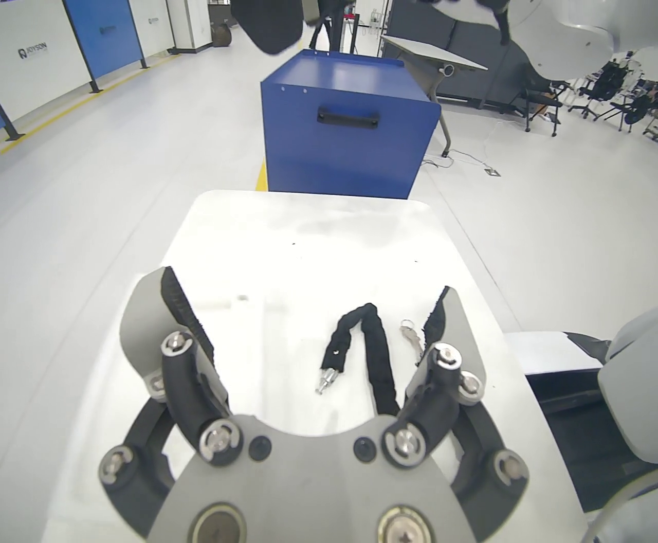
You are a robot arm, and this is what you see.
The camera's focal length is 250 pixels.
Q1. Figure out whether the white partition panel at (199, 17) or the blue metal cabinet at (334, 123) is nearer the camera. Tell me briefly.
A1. The blue metal cabinet is the nearer one.

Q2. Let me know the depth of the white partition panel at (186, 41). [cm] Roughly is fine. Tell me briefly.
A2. Estimated at 448 centimeters.

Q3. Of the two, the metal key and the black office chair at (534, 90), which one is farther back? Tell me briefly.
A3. Looks like the black office chair.

